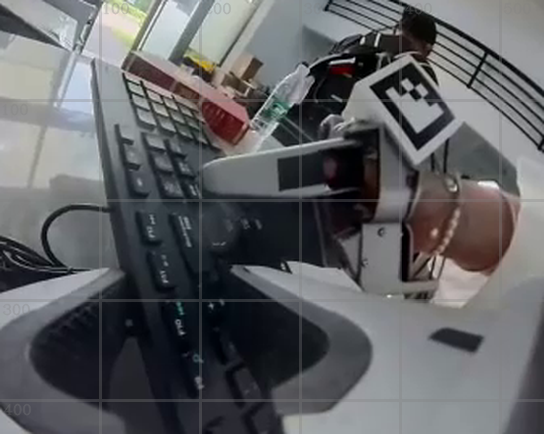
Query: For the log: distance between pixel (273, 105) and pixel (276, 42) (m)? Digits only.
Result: 4.49
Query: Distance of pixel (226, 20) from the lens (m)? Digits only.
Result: 3.20
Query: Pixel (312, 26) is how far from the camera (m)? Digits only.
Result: 4.18
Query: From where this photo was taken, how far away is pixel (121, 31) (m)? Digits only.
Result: 2.14
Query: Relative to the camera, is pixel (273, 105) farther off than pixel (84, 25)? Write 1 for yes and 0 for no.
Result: 0
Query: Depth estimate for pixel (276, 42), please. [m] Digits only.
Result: 4.02
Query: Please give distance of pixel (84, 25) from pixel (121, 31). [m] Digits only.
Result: 1.09
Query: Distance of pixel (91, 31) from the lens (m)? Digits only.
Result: 1.78
